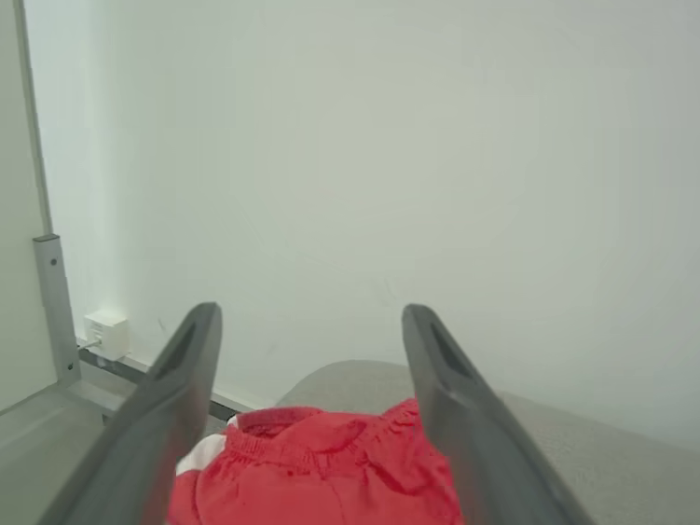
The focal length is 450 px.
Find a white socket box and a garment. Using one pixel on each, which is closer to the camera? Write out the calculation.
White socket box: pixel (106, 334), depth ~ 93.7 cm
Garment: pixel (323, 508), depth ~ 27.5 cm
Depths: 27.5 < 93.7
Answer: garment
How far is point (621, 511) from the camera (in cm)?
31.0
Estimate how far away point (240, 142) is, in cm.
71.9
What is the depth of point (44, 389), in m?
0.884
